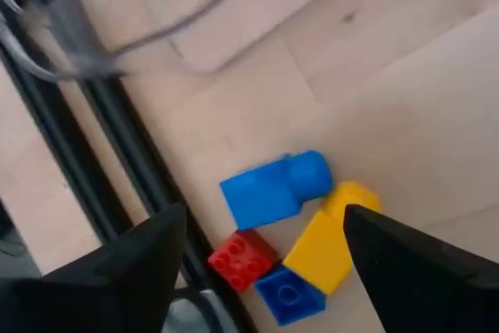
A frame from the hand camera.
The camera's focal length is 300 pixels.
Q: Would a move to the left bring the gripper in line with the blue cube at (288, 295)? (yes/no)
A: No
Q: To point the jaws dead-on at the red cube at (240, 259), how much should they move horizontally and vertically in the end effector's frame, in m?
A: 0.008 m left; 0.064 m down
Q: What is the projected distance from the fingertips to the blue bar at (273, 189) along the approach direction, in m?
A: 0.055 m
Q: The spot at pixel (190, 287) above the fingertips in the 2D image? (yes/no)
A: No
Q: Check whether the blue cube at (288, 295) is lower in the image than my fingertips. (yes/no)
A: Yes
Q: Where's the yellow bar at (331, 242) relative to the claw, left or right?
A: Right
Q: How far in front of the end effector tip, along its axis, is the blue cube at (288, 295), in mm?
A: 46 mm
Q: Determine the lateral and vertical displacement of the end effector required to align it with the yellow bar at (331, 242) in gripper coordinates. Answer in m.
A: 0.041 m right; 0.037 m down
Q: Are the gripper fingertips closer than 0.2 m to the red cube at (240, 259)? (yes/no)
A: Yes
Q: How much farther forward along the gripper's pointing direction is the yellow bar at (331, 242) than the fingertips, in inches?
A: 1.6 in
